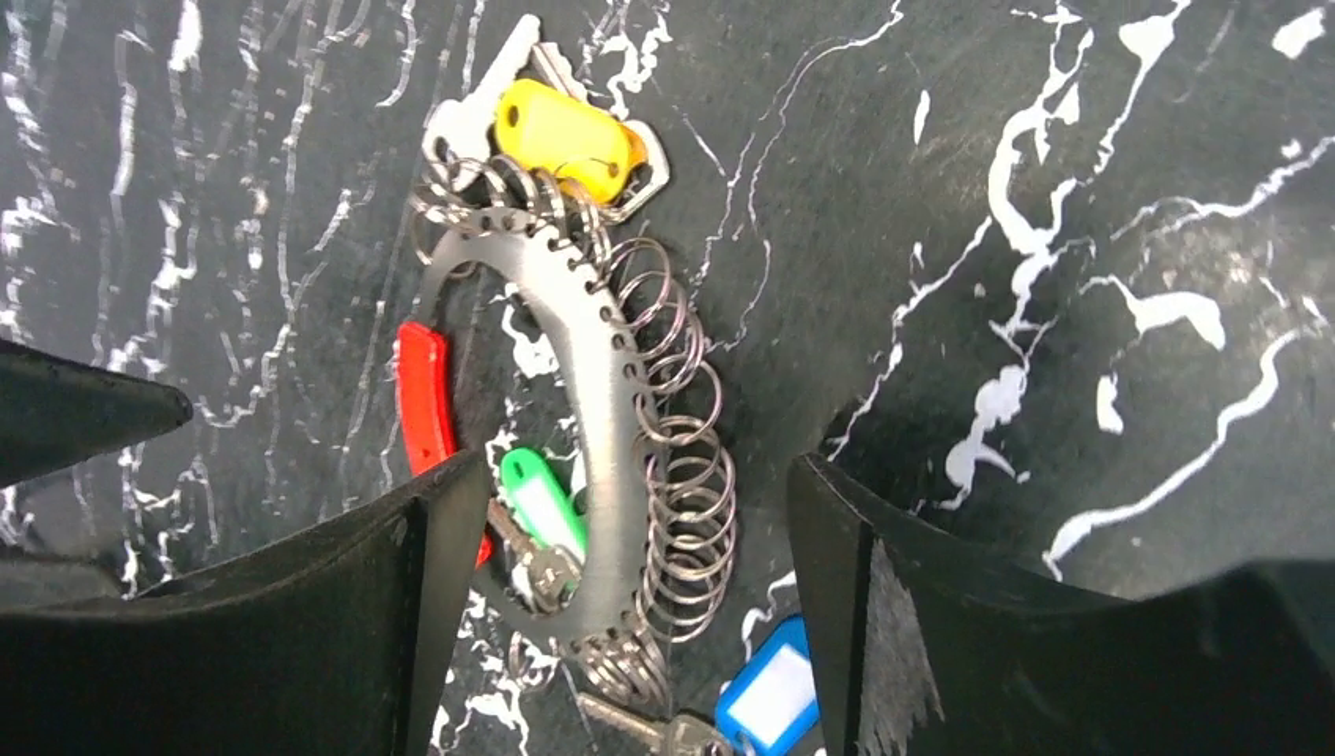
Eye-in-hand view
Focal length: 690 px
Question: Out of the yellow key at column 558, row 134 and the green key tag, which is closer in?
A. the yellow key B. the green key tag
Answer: A

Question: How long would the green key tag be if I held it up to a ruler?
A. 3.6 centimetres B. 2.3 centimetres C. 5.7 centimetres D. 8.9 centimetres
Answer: A

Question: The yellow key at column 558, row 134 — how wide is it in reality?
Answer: 1.9 centimetres

